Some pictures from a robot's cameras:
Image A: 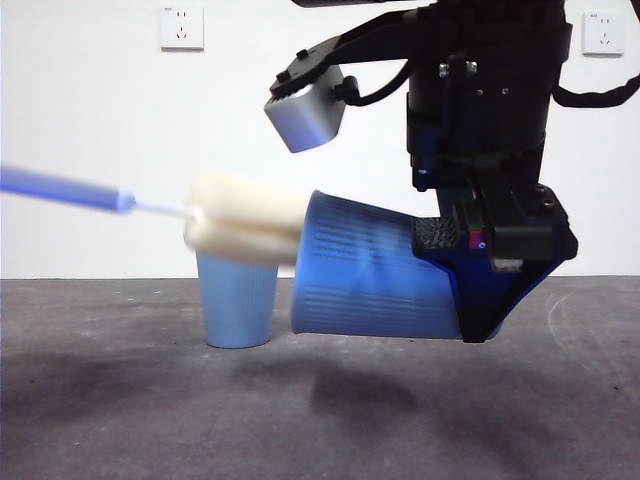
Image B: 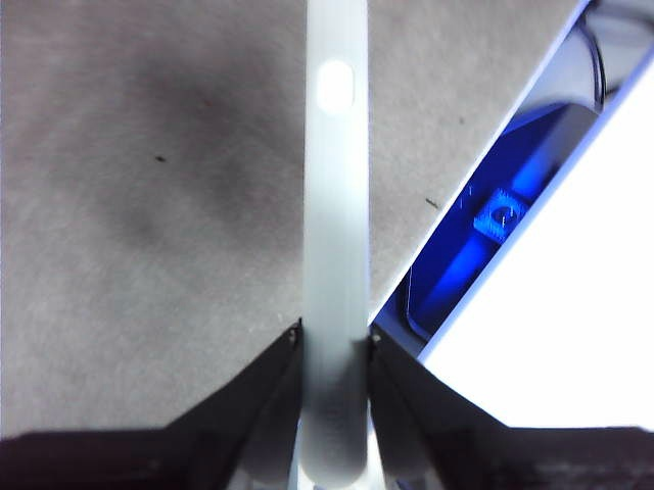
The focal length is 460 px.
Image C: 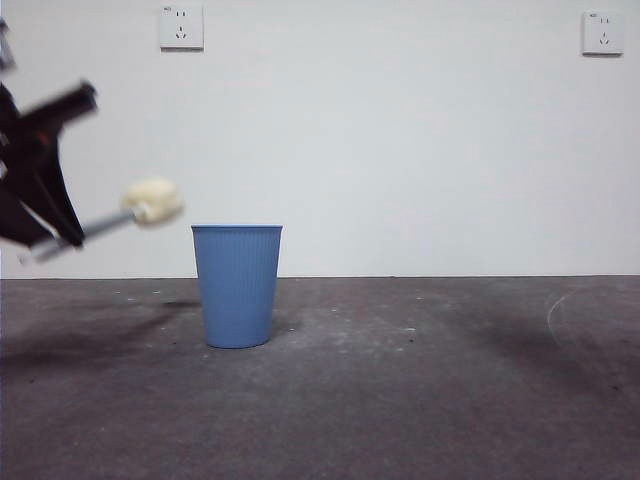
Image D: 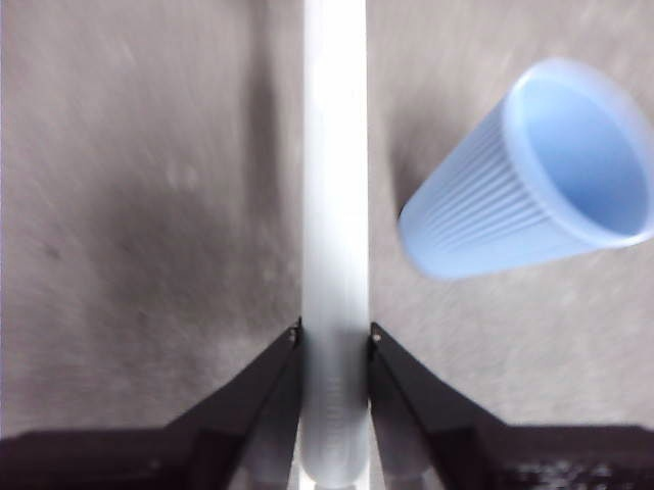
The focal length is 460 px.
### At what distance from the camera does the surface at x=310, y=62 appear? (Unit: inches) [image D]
4.9

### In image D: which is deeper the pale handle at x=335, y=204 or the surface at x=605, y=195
surface at x=605, y=195

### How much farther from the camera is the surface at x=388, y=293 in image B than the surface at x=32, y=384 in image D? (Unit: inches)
3.3

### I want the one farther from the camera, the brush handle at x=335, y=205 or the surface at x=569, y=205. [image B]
surface at x=569, y=205

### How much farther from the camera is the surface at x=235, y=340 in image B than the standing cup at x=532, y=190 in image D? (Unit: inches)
3.9

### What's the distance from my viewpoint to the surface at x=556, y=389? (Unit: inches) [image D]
11.0

